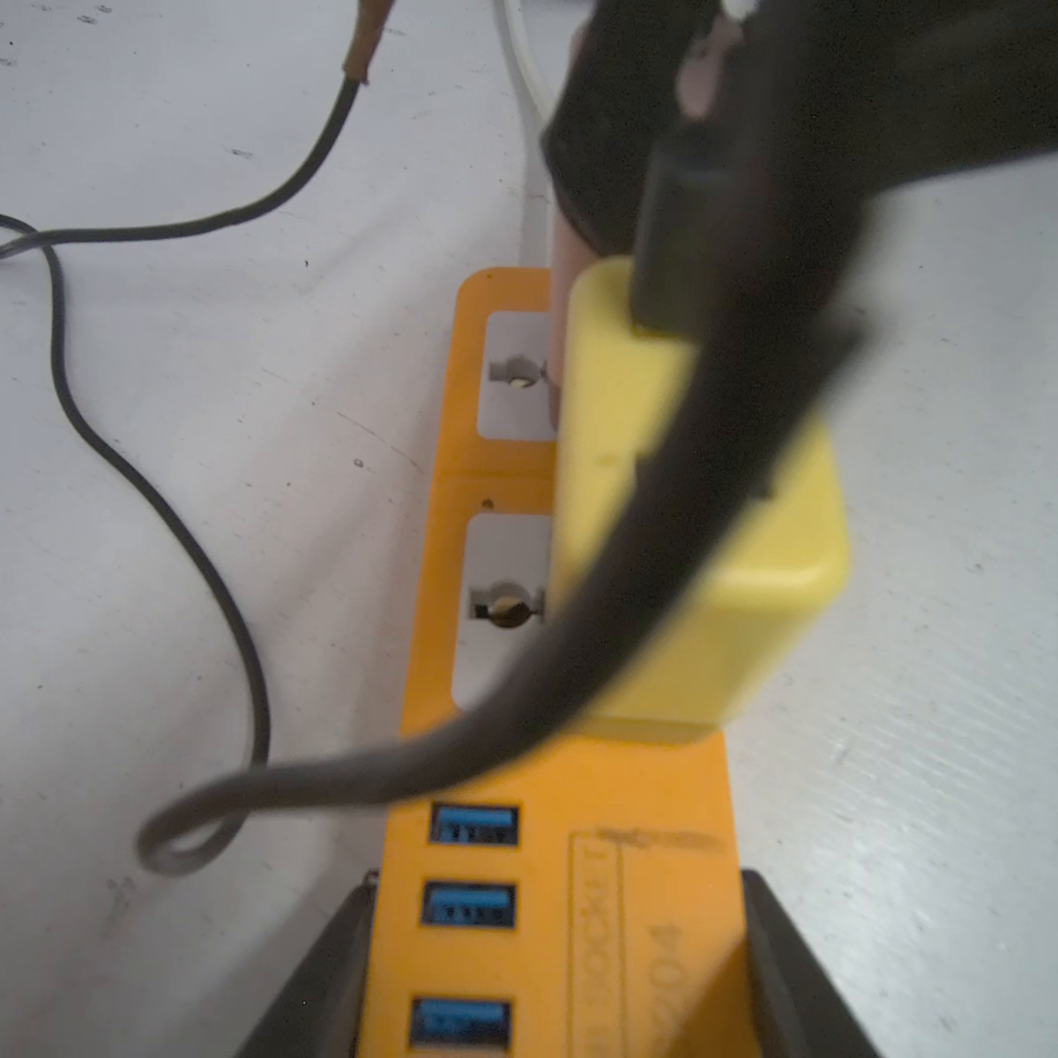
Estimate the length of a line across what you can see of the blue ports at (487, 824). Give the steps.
Physical size ≈ 1.4 cm
Endpoints: (430, 823), (518, 826)
Apparent size = √((518 - 430)² + (826 - 823)²) = 88 px
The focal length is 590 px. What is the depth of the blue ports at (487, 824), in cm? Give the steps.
Depth = focal length · physical size / apparent size = 590 · 1.4 / 88 = 9.4 cm
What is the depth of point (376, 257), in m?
0.199
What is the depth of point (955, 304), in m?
0.184
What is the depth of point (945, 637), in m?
0.136
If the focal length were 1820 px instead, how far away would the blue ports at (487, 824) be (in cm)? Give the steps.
Depth = focal length · physical size / apparent size = 1820 · 1.4 / 88 = 29.0 cm
